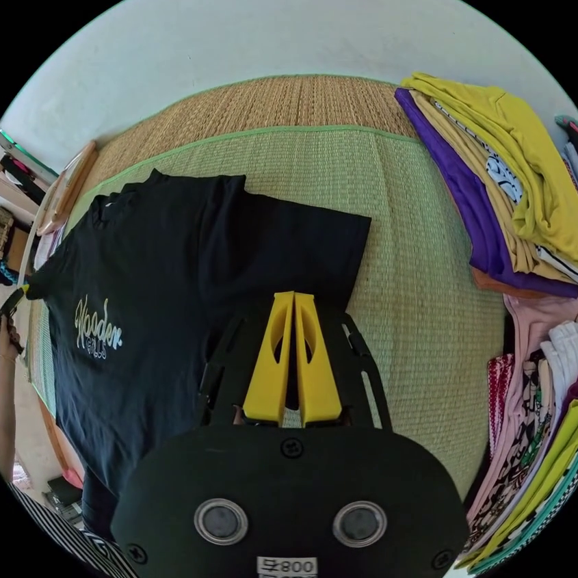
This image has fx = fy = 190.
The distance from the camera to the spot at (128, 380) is twenty-one centimetres.
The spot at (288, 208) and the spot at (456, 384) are twenty-nine centimetres apart.
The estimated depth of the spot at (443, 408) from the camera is fifteen centimetres.
